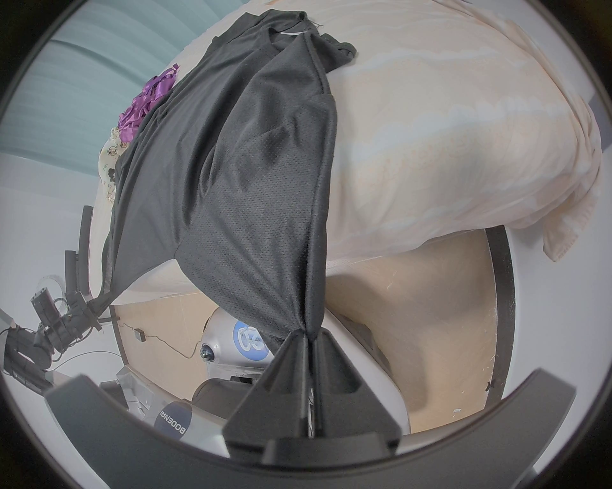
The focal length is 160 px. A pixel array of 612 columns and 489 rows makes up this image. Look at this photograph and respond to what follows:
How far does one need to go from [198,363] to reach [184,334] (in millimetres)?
192

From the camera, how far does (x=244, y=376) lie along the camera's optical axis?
12.10 inches

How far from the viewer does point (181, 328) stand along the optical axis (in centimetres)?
78.0

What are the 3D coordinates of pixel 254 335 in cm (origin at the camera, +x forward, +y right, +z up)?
(29.0, -9.9, -17.6)

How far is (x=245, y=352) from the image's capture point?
0.980ft

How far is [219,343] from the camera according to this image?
0.326 m

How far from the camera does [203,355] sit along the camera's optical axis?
0.321 meters

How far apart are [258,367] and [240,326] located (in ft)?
0.317

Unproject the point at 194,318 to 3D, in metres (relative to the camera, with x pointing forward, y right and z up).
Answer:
(0.739, -0.589, -0.392)

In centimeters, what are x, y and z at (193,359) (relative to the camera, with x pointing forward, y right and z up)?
(72.7, -64.6, -66.8)

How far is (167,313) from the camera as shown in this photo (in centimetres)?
84.8

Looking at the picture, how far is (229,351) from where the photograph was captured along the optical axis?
315mm

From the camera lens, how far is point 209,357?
12.73 inches
